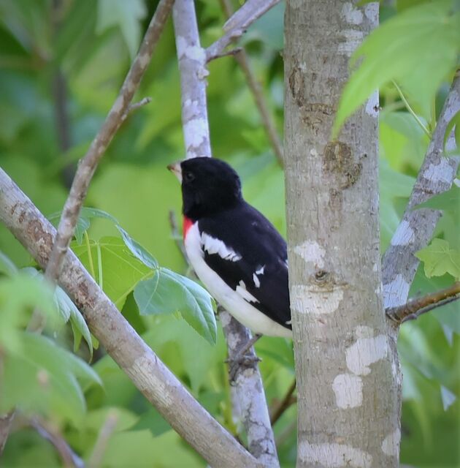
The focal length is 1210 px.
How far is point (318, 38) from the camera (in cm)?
62.1
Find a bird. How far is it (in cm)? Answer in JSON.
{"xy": [234, 247], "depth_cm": 91.7}
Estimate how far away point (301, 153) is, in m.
0.626
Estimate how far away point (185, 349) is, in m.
0.840
